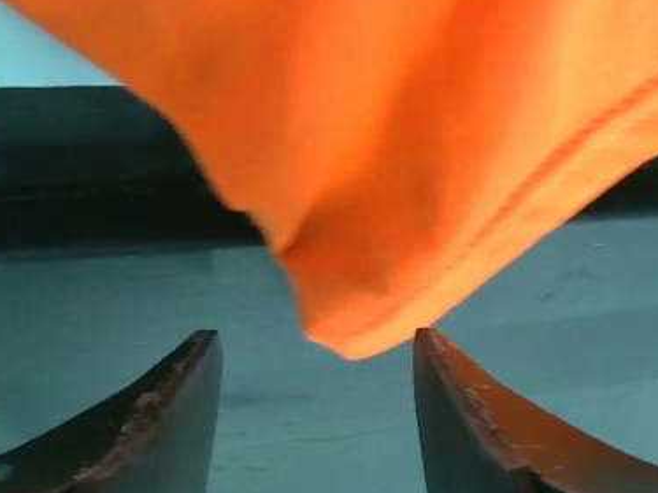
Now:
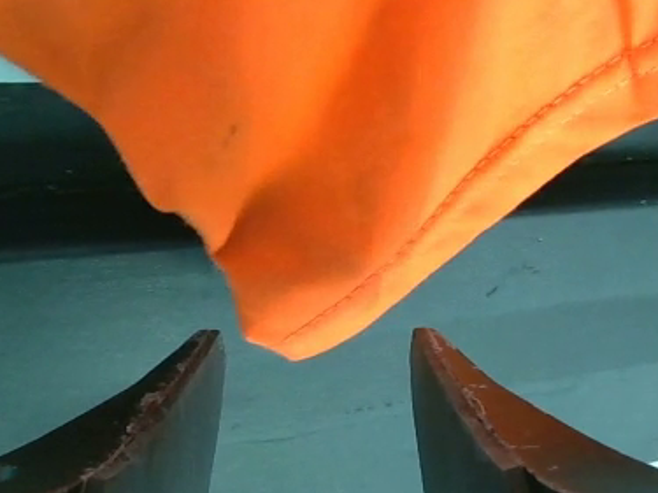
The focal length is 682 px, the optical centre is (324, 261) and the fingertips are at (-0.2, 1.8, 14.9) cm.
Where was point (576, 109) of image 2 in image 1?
[638, 114]
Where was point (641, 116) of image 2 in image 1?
out of view
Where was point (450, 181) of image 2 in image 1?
[510, 185]
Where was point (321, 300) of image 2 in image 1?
[381, 302]
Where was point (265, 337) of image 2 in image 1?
[326, 336]
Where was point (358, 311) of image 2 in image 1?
[417, 313]
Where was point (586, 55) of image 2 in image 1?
[650, 60]
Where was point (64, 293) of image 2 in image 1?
[133, 290]
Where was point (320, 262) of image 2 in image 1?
[380, 264]
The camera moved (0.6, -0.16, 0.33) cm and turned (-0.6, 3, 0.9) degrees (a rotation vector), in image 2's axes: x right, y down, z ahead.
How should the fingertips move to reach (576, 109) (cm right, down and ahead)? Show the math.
Same point in image 1: (638, 114)
Lens distortion: small, but the point shifts too little to triangulate reliably
Depth by eye ~ 15.4 cm
Right of the camera = (x - centre x) * depth / focal length = (576 - 324) * 15.4 / 682 = 5.7 cm
Down from the camera = (y - centre y) * depth / focal length = (109 - 261) * 15.4 / 682 = -3.4 cm
From the fingertips = (right, down, depth) - fingertips = (5.7, -3.4, 15.4) - (-0.2, 1.8, 14.9) = (5.9, -5.2, 0.5) cm
Between the fingers? no
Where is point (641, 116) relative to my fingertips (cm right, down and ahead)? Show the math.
Same point in image 1: out of view, so can't triangulate
Depth by eye ~ 15.4 cm
Right of the camera = (x - centre x) * depth / focal length = (641 - 324) * 15.4 / 682 = 7.2 cm
Down from the camera = (y - centre y) * depth / focal length = (116 - 261) * 15.4 / 682 = -3.3 cm
From the fingertips = (right, down, depth) - fingertips = (7.2, -3.3, 15.4) - (-0.2, 1.8, 14.9) = (7.4, -5.1, 0.5) cm
Between the fingers? no
